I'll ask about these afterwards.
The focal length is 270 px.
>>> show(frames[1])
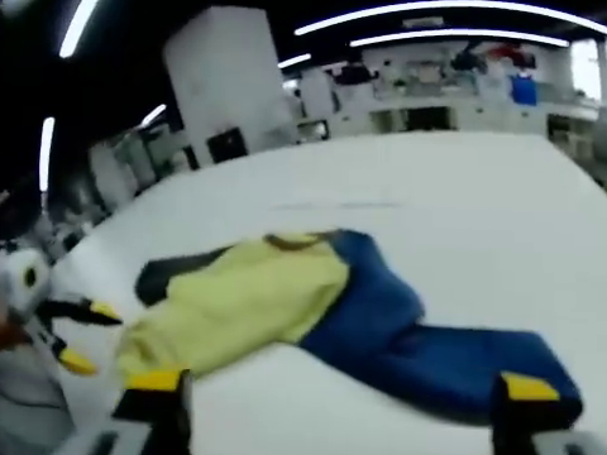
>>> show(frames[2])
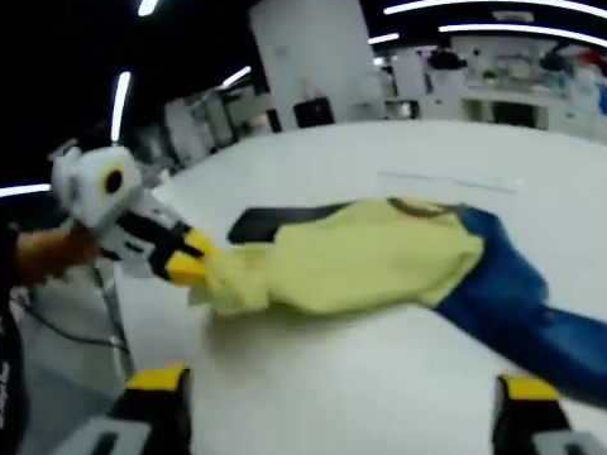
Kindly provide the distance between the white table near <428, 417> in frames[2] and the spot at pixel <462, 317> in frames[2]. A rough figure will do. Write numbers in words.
Ten centimetres.
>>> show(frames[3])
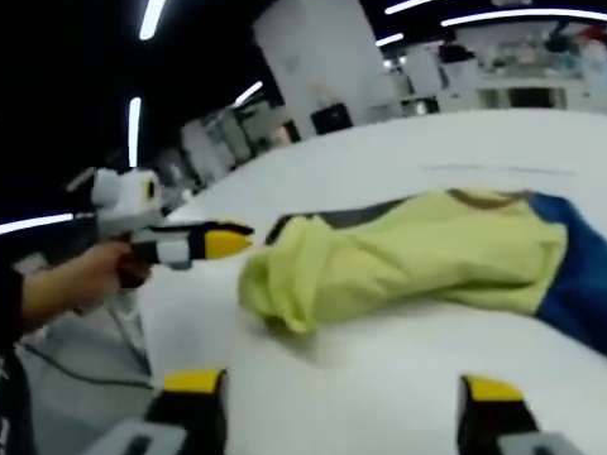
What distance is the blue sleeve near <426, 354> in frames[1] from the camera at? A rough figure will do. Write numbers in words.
Seventeen centimetres.
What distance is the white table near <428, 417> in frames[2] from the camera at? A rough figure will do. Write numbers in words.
Fourteen centimetres.
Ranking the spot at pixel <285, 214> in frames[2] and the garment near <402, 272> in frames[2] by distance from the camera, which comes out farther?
The spot at pixel <285, 214> in frames[2].
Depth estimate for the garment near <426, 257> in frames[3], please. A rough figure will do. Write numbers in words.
Twenty-one centimetres.
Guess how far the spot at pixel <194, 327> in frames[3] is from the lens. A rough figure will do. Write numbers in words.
Thirty-four centimetres.
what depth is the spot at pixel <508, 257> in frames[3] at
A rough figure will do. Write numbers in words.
Eighteen centimetres.
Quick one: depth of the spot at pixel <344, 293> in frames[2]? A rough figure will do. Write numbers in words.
Twenty-seven centimetres.
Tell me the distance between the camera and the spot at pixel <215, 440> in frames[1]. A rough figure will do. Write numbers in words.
Seventeen centimetres.
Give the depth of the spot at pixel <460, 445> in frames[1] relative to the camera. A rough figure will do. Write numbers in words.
Eleven centimetres.
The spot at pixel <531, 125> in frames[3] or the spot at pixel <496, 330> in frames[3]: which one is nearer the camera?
The spot at pixel <496, 330> in frames[3].
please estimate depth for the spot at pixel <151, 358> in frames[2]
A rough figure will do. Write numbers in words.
Twenty-eight centimetres.
